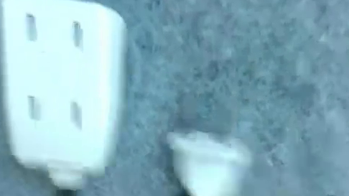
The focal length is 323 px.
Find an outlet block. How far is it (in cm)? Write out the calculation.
Location: (61, 87)
Endpoints: (3, 88), (122, 88)
Size in the image = 122 - 3 = 119 px
True size ~ 3.0 cm
Depth = focal length * true size / size in the image = 323 * 3.0 / 119 = 8.1 cm
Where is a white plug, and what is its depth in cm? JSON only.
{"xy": [207, 176], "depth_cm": 10.9}
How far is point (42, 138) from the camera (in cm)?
8.9
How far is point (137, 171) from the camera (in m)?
0.111
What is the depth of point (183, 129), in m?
0.108
